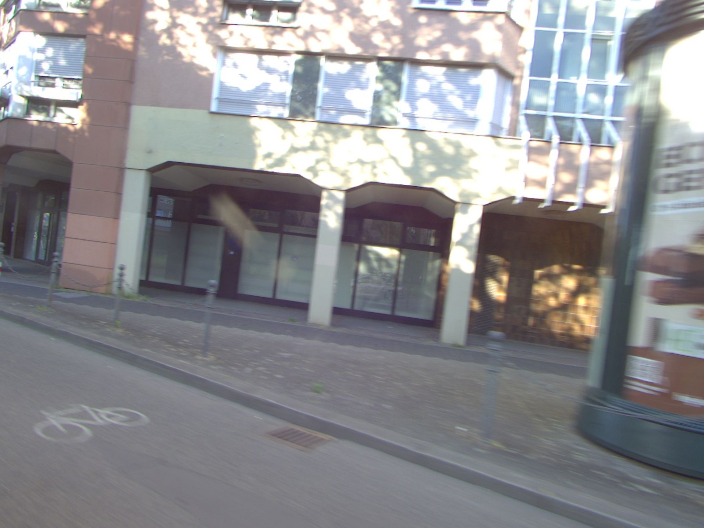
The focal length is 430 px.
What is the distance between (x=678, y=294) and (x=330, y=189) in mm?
7320

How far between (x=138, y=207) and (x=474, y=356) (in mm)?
8654

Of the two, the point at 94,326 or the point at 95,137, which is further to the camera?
the point at 95,137

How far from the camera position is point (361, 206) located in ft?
42.3

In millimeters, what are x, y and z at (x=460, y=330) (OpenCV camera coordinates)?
(2453, 1452, 9970)

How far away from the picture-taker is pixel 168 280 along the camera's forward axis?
13.4m

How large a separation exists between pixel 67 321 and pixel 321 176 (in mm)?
5967

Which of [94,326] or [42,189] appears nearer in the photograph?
[94,326]

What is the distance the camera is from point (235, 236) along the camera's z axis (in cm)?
1323

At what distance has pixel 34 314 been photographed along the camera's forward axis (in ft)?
24.9

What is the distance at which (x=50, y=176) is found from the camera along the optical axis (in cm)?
1334

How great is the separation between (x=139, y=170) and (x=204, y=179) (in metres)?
1.92

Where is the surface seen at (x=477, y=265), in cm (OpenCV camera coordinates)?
(352, 4, 1238)

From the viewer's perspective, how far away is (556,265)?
1218 cm

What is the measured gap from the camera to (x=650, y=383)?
168 inches

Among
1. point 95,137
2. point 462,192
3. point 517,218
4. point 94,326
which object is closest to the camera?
point 94,326

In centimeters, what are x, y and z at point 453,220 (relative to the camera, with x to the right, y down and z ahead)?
(287, -118, 1246)

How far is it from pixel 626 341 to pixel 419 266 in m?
8.44

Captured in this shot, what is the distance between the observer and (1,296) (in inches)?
356

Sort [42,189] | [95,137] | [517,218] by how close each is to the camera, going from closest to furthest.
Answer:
[95,137] < [517,218] < [42,189]

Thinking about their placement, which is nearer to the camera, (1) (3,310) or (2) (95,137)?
(1) (3,310)

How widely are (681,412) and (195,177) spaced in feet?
37.9

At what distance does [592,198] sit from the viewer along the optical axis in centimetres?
980
